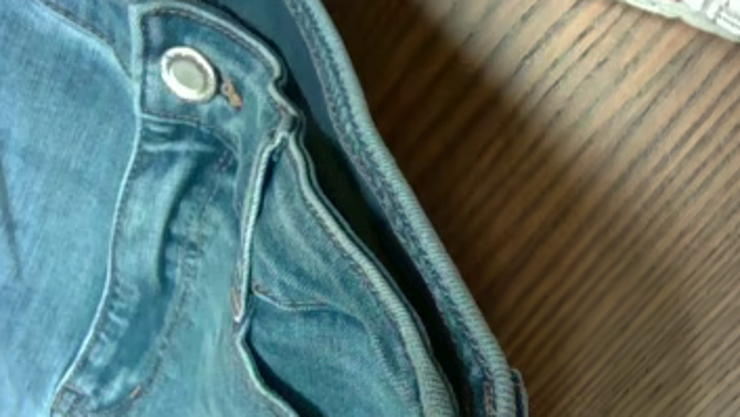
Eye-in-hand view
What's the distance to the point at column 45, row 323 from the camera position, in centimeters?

about 27.7 cm

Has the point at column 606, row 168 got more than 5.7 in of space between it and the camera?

yes

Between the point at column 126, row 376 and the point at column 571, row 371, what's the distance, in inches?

about 6.5 in

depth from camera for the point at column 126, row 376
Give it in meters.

about 0.266 m

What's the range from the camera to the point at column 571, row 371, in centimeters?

about 20.6 cm

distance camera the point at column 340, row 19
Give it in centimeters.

about 22.5 cm

